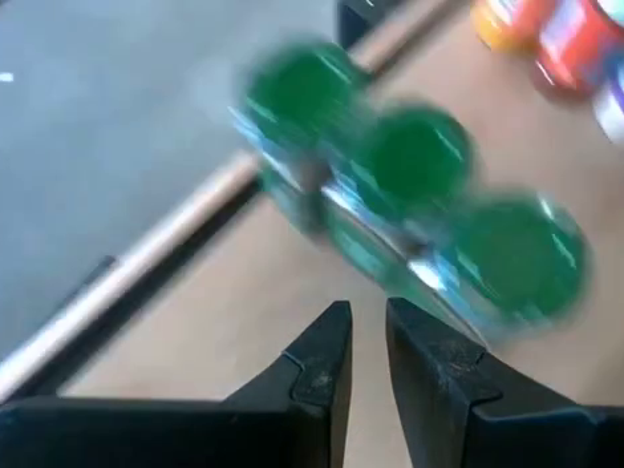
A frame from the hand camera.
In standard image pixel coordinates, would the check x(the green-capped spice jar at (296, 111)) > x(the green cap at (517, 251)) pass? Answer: No
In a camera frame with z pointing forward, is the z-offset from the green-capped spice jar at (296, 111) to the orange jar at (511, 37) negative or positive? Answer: Positive
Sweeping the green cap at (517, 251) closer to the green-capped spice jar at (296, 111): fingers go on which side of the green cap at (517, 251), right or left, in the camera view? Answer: Right
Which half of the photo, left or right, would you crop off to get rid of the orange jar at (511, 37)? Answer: Right
